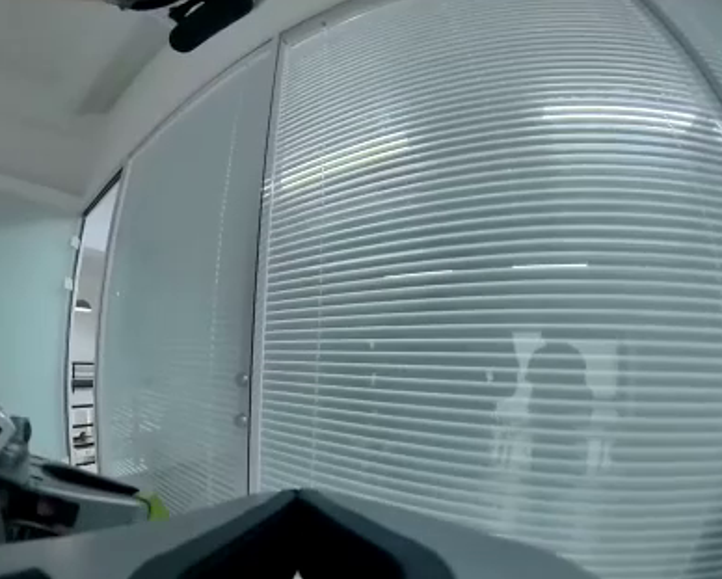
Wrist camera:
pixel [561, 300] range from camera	417 mm
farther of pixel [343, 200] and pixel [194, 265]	pixel [194, 265]
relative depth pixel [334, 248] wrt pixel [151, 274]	-308 mm
